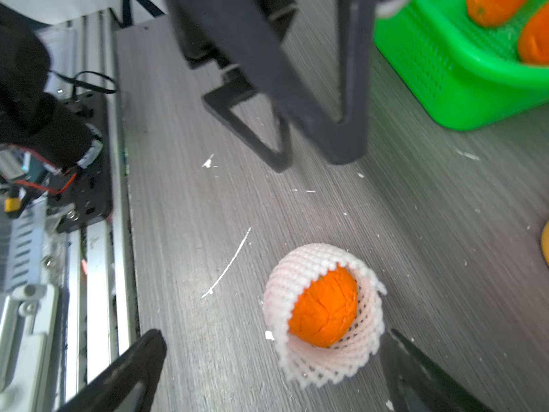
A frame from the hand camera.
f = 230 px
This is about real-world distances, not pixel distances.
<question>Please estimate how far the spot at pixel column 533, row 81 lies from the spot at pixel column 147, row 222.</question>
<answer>35.8 cm.</answer>
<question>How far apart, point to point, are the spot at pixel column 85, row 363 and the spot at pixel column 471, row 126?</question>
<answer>44.2 cm.</answer>
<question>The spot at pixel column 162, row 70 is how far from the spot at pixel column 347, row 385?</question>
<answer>44.4 cm.</answer>
